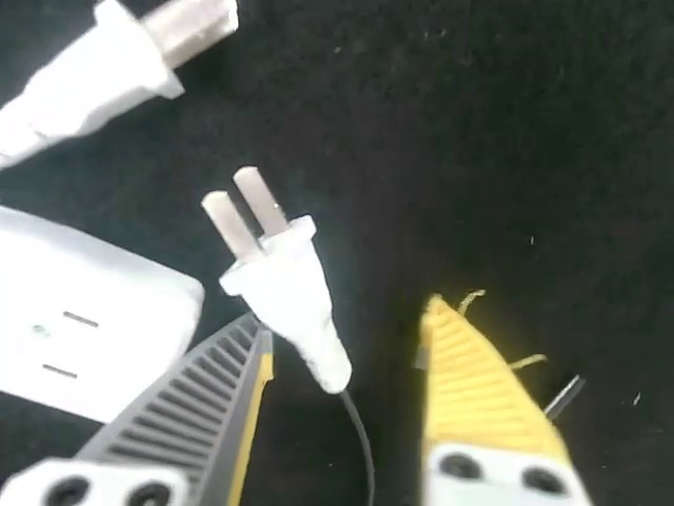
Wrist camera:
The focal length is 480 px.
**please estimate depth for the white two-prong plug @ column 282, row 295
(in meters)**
0.10 m

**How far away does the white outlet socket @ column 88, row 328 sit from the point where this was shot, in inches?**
3 in

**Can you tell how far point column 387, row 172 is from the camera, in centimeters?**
11 cm

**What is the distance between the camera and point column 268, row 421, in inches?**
5 in

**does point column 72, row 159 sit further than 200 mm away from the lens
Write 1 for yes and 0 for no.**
0

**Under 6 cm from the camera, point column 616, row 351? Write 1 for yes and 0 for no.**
0

